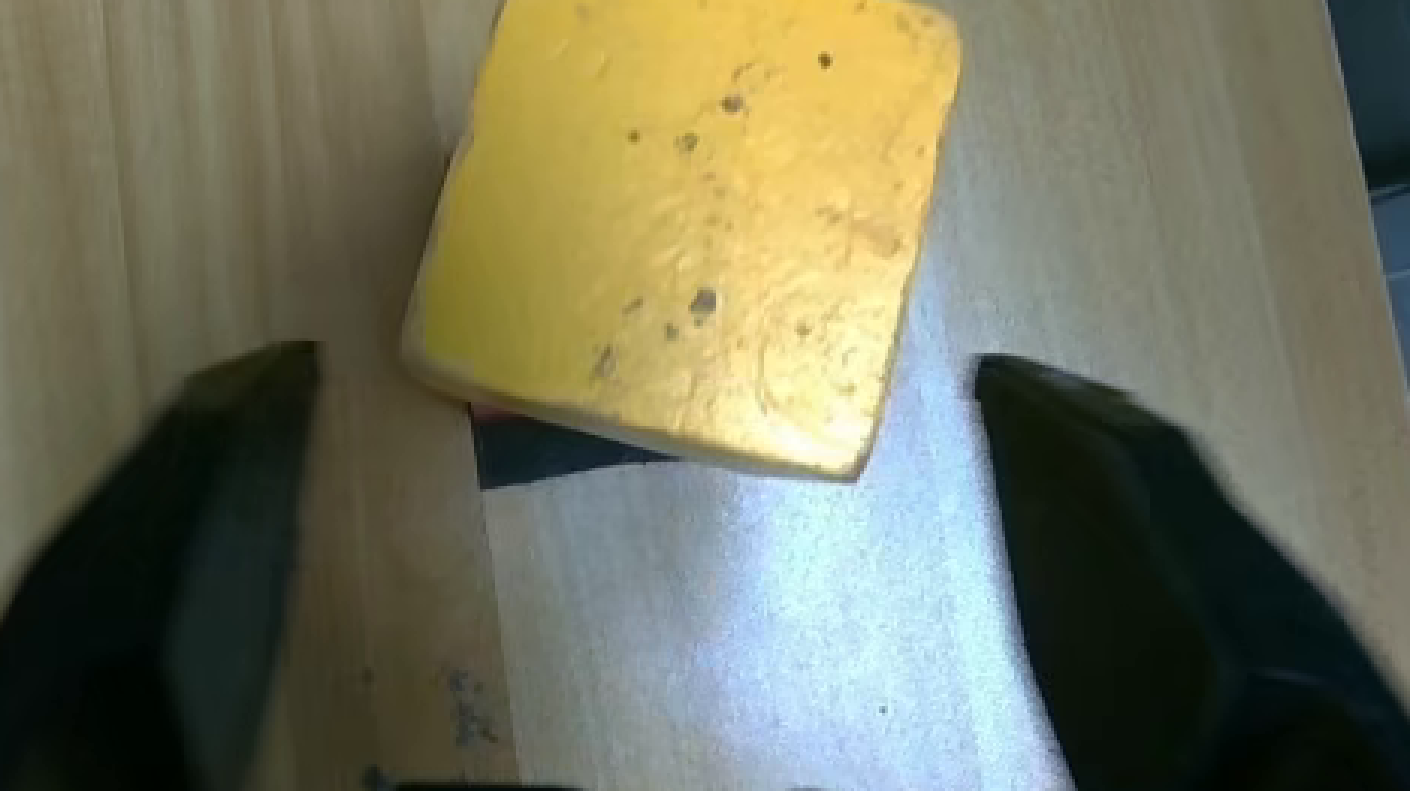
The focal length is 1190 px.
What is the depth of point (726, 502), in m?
0.212
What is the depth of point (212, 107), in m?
0.216
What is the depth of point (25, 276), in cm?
21.1
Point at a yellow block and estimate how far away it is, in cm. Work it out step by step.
Location: (686, 194)
Edges: (460, 140), (916, 260)
Span in the image = √((916 − 460)² + (260 − 140)²) = 472 px
Actual span ≈ 3.7 cm
Distance from the camera = focal length × actual span / span in the image = 1190 × 3.7 / 472 = 9.3 cm
